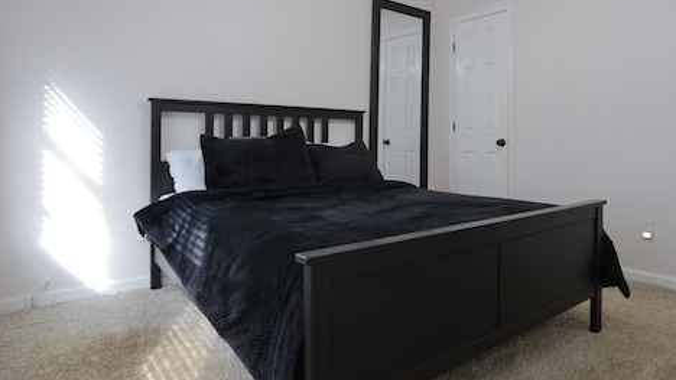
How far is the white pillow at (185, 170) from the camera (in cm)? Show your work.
Opposite edges: (185, 148), (185, 191)
True size ~ 26.2 cm
Apparent size = 191 - 148 = 43 px
Focal length ~ 440 px
Distance from the camera = focal length * true size / apparent size = 440 * 26.2 / 43 = 268.1 cm
